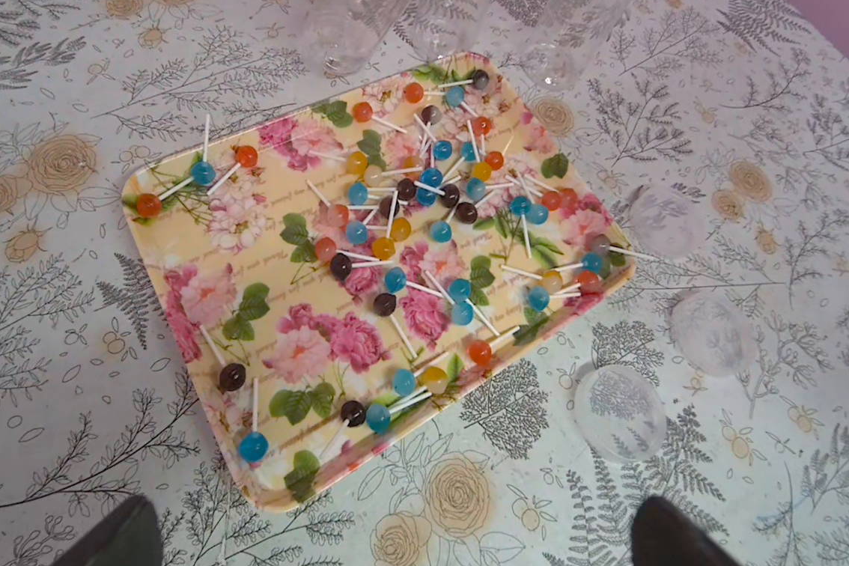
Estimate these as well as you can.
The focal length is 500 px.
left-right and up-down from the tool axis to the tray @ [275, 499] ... Left: 6.3 cm; down: 14.2 cm.
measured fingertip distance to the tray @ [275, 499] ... 18.9 cm.
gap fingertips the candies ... 23.9 cm.
